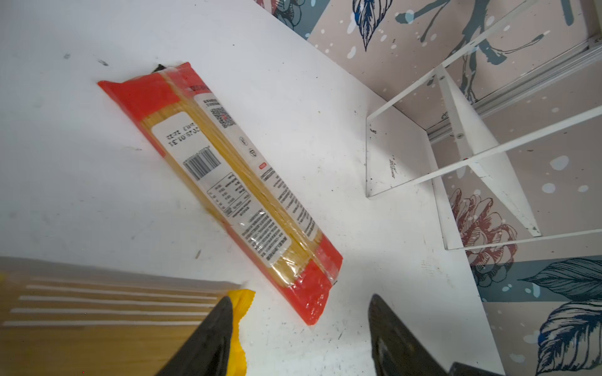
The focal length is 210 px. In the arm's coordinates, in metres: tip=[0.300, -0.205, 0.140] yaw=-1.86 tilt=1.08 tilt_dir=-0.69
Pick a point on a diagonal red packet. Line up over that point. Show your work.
Diagonal red packet: pixel (228, 182)
Spot straight below the gripper: (209, 305)
Gap right in the picture ≈ -0.008 m, after correcting for the viewing angle (in raw pixels, the point is right of the landing spot)
Gap up in the picture ≈ 0.099 m
Picture right, in the arm's axes = (cos(yaw), sin(yaw)) = (cos(-1.86), sin(-1.86)) = (-0.285, -0.958)
Picture up, in the arm's axes = (-sin(yaw), cos(yaw)) = (0.958, -0.285)
Move = gap right × picture right + gap up × picture up = -0.008 × (-0.285, -0.958) + 0.099 × (0.958, -0.285) = (0.097, -0.021) m
Goal = tip + move = (0.300, -0.205) + (0.097, -0.021) = (0.397, -0.226) m
Length of the move = √(0.097² + (-0.021)²) = 0.099 m
Lined up before the move (within 0.02 m)? 0.099 ≥ 0.02, so no
